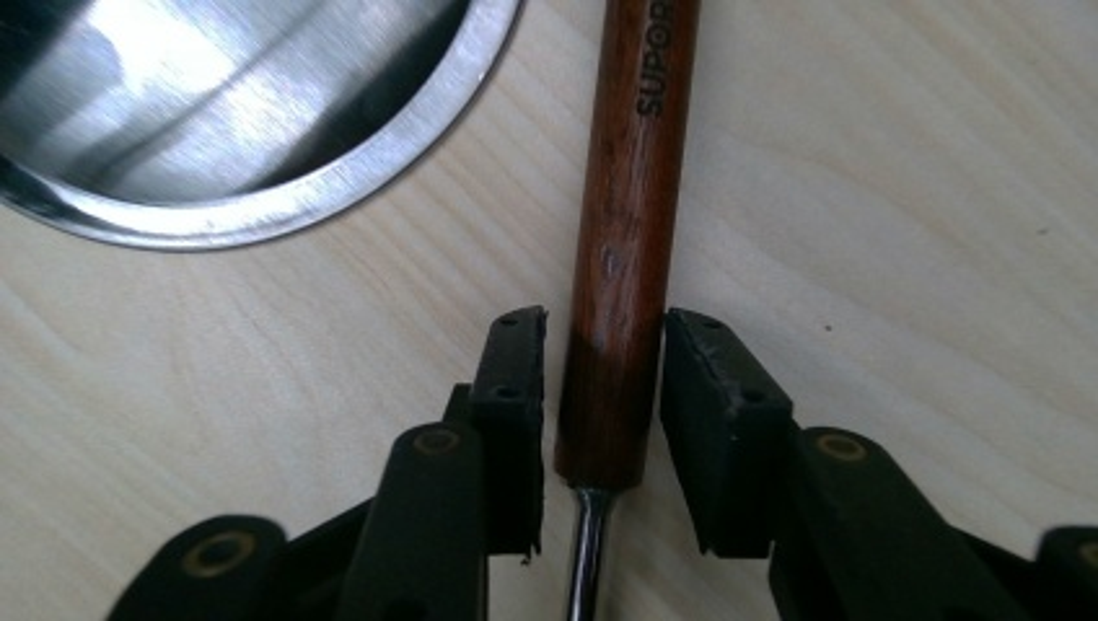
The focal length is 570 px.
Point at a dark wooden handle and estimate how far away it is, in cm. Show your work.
Location: (635, 192)
Endpoints: (578, 236), (671, 247)
Span in pixels = √((671 − 578)² + (247 − 236)²) = 94 px
Actual span ≈ 1.5 cm
Depth = focal length × actual span / span in pixels = 570 × 1.5 / 94 = 9.1 cm
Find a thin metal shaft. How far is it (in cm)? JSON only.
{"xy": [589, 557], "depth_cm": 9.2}
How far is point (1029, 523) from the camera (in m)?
0.120
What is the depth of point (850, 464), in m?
0.064
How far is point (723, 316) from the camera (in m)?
0.121
